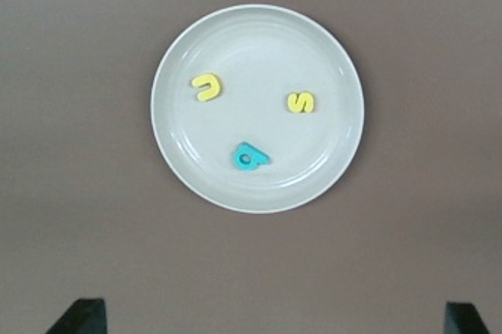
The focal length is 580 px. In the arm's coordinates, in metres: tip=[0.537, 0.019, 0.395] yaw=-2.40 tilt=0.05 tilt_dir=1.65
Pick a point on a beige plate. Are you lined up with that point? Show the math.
Beige plate: at (284, 183)
Spot straight below the gripper: (316, 103)
Error right in the picture: about -0.033 m
Error up in the picture: about -0.079 m
Picture right, in the arm's axes = (cos(yaw), sin(yaw)) = (cos(-2.40), sin(-2.40)) = (-0.737, -0.675)
Picture up, in the arm's axes = (-sin(yaw), cos(yaw)) = (0.675, -0.737)
Move = error right * picture right + error up * picture up = -0.033 * (-0.737, -0.675) + (-0.079) * (0.675, -0.737) = (-0.029, 0.080) m
Goal = tip + move = (0.537, 0.019) + (-0.029, 0.080) = (0.508, 0.099) m
Distance to move = sqrt((-0.029)^2 + 0.080^2) = 0.085 m
Lined up (within 0.02 m)? 0.085 >= 0.02, so no
